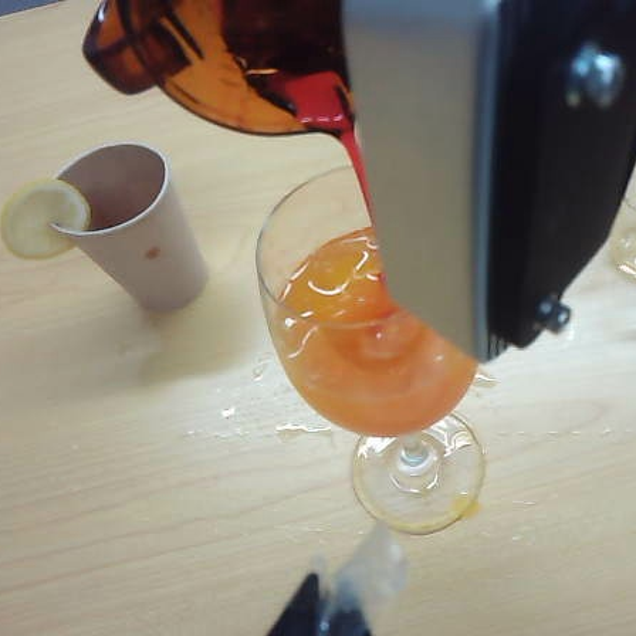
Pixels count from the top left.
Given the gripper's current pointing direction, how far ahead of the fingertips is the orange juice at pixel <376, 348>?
The orange juice at pixel <376, 348>: 110 mm.
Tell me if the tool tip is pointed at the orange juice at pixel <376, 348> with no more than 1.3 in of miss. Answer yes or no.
yes
